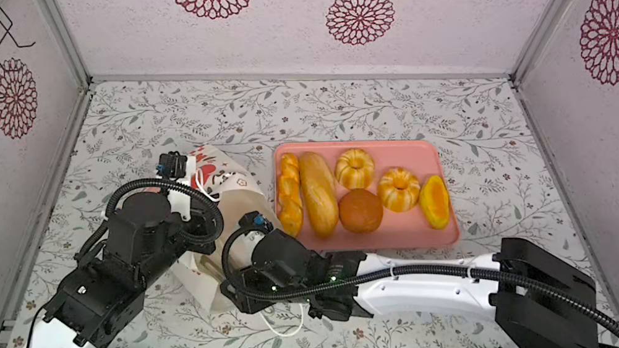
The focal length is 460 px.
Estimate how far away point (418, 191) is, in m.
0.977
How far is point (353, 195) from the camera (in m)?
0.992
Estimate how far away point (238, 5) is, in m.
1.117
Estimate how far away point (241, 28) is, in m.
1.167
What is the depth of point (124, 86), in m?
1.222
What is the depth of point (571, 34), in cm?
108.1
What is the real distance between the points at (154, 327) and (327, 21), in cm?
78.6
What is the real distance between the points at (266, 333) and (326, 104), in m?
0.574
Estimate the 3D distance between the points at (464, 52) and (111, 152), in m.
0.946
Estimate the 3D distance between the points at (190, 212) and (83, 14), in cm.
71.2
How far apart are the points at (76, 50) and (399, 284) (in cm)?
101.4
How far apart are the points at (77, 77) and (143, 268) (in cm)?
83.6
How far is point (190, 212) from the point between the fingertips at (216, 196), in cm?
10.5
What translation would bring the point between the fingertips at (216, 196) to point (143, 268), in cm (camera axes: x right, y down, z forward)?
-6.3, 5.9, -18.0
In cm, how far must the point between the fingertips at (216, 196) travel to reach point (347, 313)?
27.2
